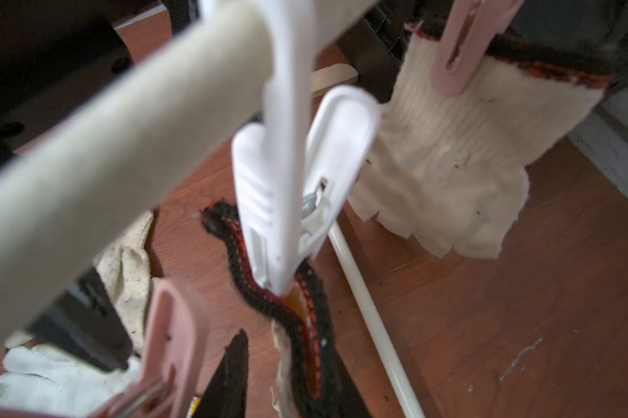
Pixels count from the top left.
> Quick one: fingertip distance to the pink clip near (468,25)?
Roughly 12.8 centimeters
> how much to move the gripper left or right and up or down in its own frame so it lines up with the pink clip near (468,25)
Right by 6.7 centimeters and up by 9.4 centimeters
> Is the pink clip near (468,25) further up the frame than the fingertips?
Yes
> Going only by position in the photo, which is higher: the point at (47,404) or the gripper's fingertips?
The gripper's fingertips
